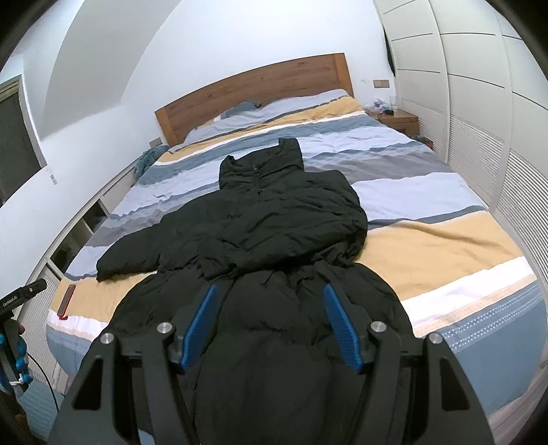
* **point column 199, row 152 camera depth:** 1.35 m
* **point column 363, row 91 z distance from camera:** 1.46 m
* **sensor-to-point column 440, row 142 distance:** 1.07 m
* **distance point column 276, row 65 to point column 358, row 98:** 0.78 m
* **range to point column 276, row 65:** 1.38 m
